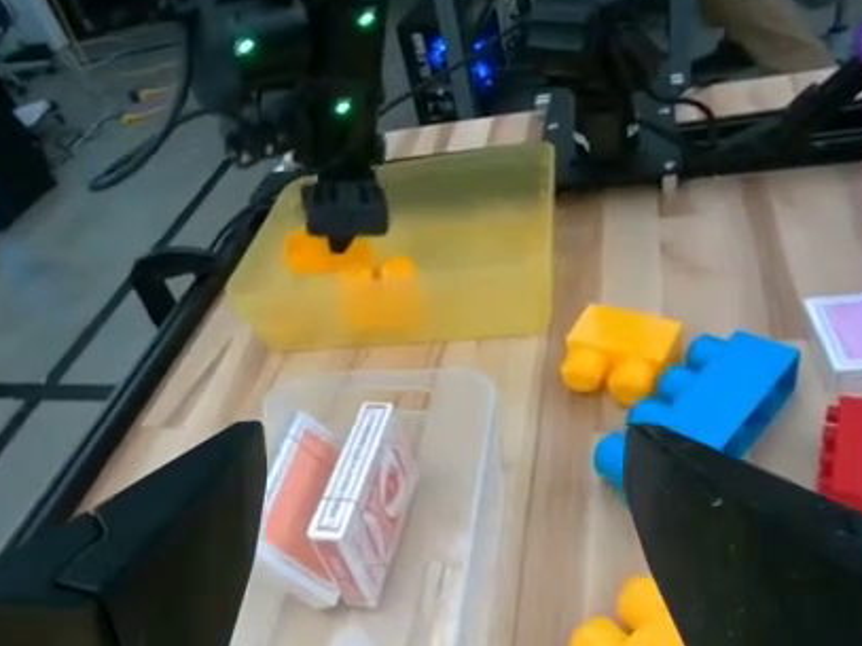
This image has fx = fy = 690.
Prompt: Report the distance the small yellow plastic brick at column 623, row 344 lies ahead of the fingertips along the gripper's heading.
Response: 313 millimeters.

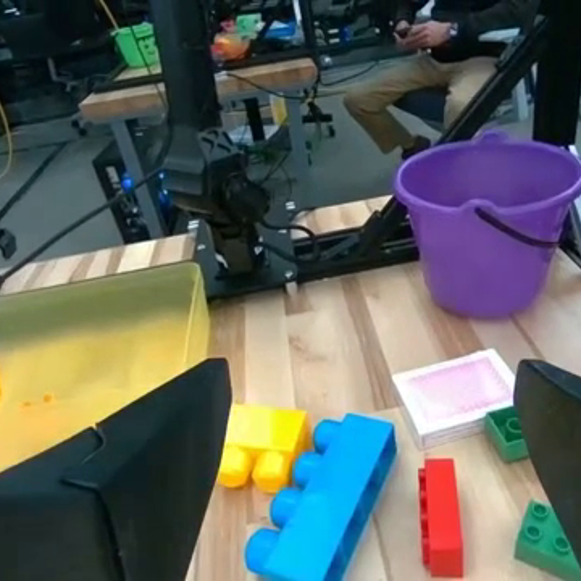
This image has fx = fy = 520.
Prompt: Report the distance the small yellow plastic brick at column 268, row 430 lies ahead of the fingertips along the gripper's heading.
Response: 240 millimeters.

